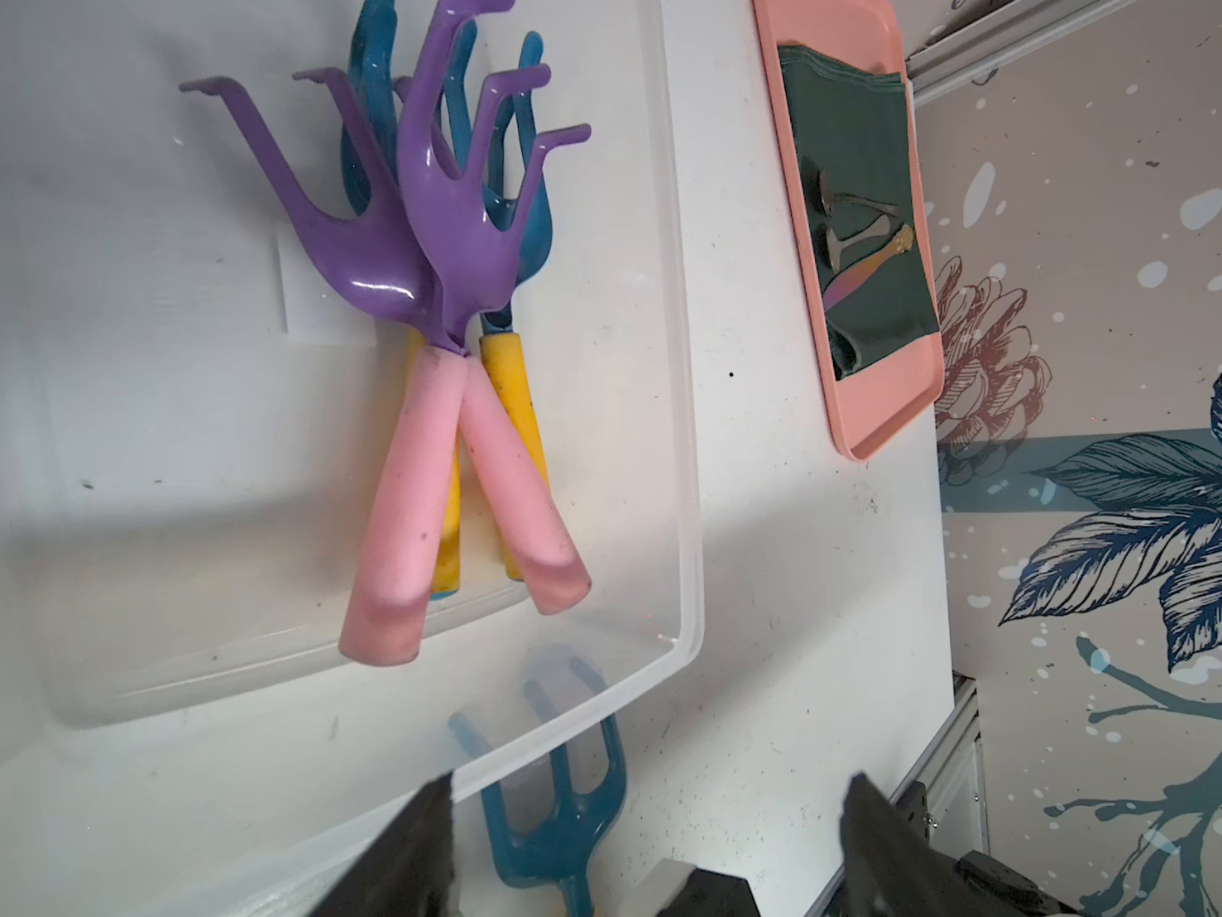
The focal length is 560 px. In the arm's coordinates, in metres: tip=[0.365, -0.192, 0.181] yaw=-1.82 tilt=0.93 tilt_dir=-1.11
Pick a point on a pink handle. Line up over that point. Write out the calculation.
Pink handle: at (385, 622)
Spot straight below the gripper: (374, 670)
Error right in the image ≈ 0.001 m
Error up in the image ≈ 0.015 m
Image right, in the arm's axes = (cos(yaw), sin(yaw)) = (cos(-1.82), sin(-1.82)) = (-0.247, -0.969)
Image up, in the arm's axes = (-sin(yaw), cos(yaw)) = (0.969, -0.247)
Move = error right · image right + error up · image up = 0.001 · (-0.247, -0.969) + 0.015 · (0.969, -0.247) = (0.014, -0.005) m
New position = tip + move = (0.365, -0.192) + (0.014, -0.005) = (0.379, -0.197) m
Length of the move = √(0.014² + (-0.005)²) = 0.015 m
Lined up before the move (within 0.02 m)? 0.015 < 0.02, so yes
